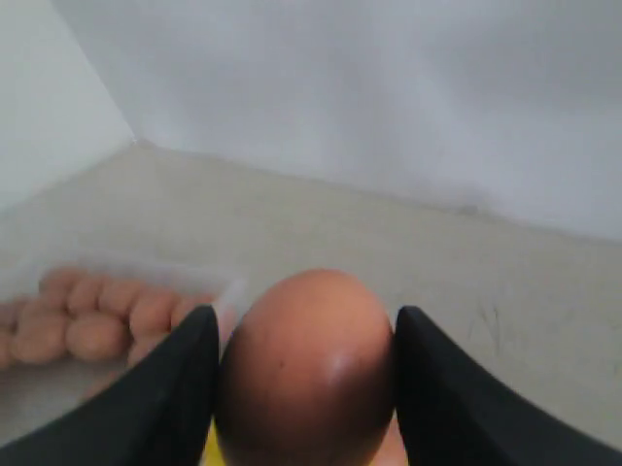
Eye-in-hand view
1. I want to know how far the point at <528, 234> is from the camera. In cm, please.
It's roughly 39.2 cm from the lens.
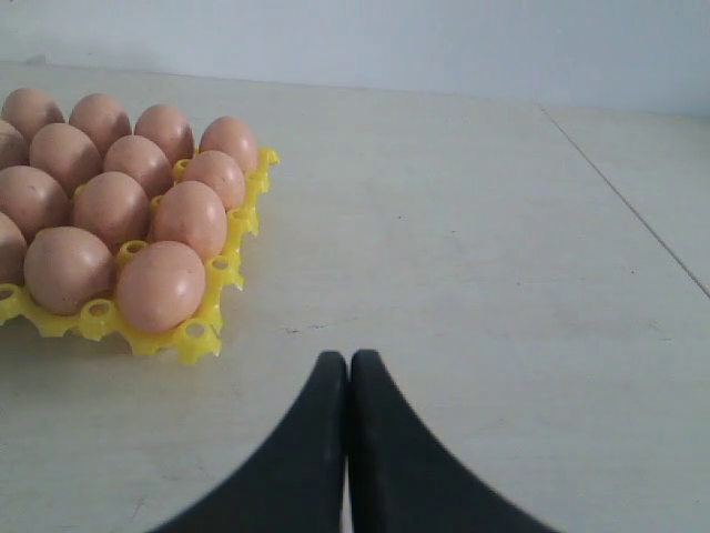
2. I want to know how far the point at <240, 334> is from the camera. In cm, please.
It's roughly 33.4 cm from the lens.
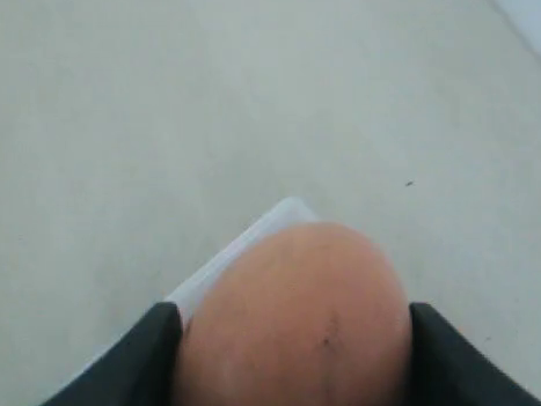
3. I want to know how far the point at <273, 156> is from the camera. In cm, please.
It's roughly 42.8 cm from the lens.
